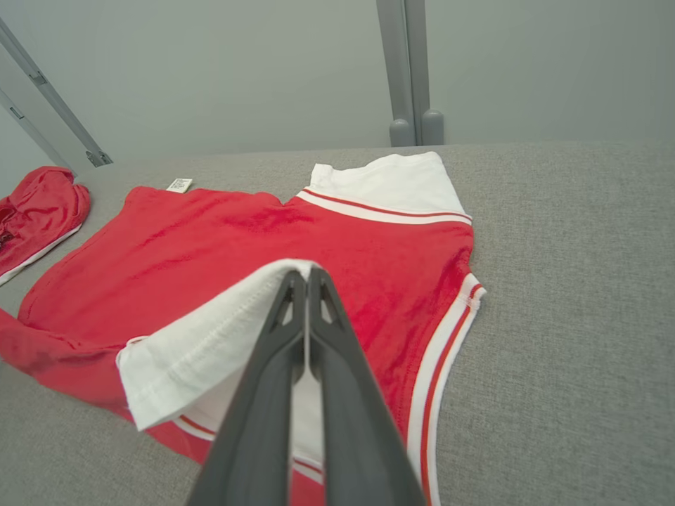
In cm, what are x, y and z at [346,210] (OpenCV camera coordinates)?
(0.8, -3.7, 30.8)

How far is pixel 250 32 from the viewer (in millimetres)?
621

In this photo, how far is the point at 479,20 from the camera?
529 millimetres

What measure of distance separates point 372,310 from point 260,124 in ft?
2.16

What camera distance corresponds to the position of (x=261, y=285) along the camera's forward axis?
0.11 metres

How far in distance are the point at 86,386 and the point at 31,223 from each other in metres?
0.35

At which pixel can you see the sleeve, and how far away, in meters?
(196, 351), 0.128 meters

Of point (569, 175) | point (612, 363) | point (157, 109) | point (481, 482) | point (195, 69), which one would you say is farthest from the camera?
point (157, 109)

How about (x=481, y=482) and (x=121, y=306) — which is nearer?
(x=481, y=482)

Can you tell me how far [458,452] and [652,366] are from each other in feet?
0.36

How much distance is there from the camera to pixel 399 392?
20.4 cm

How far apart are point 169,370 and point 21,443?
243 millimetres

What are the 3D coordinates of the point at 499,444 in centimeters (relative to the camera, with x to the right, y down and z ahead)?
(8.1, 9.6, 18.3)

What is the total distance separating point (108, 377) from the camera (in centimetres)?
24.0

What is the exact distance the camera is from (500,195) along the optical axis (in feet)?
0.98

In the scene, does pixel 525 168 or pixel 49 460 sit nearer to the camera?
pixel 49 460

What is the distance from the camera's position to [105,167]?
572mm

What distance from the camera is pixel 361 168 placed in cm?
36.8
